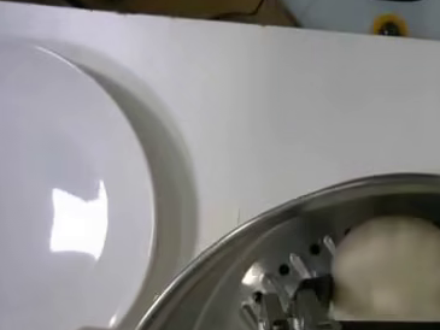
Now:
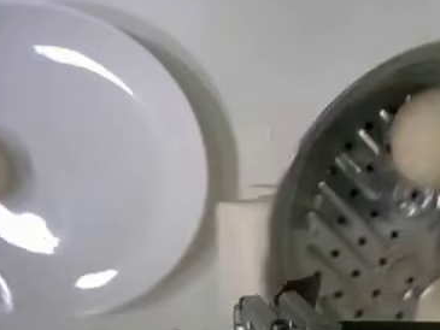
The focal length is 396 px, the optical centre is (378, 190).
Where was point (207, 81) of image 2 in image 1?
[184, 143]
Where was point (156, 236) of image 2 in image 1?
[88, 304]
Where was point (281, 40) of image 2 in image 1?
[272, 111]
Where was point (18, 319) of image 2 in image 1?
out of view
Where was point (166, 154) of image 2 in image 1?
[120, 216]
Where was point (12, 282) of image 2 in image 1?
out of view
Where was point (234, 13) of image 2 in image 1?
[227, 76]
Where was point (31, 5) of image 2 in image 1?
[19, 40]
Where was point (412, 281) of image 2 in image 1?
out of view
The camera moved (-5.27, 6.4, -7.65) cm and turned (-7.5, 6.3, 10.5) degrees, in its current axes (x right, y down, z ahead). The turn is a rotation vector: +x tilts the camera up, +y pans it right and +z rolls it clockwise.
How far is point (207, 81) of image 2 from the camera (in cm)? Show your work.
In image 1: (184, 143)
Lens distortion: small
With the camera's turn undone = (184, 143) rotated by (7.5, -6.3, -10.5) degrees = (111, 129)
Parallax in x = 111 - 207 = -96 px
Pixels from centre = 111 - 378 = -267 px
Depth = (focal length · move right - pixels from centre · move ahead) / parallax = (396 · (-5.27) - (-267) · (-7.65)) / (-96) = (-2086.92 - 2042.55) / (-96) = -4129.47 / (-96) = 43.0 cm
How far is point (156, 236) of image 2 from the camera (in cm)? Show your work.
In image 1: (88, 304)
Lens distortion: small
With the camera's turn undone = (88, 304) rotated by (7.5, -6.3, -10.5) degrees = (52, 314)
Parallax in x = 52 - 156 = -104 px
Pixels from centre = 52 - 378 = -326 px
Depth = (focal length · move right - pixels from centre · move ahead) / parallax = (396 · (-5.27) - (-326) · (-7.65)) / (-104) = (-2086.92 - 2493.9) / (-104) = -4580.82 / (-104) = 44.0 cm
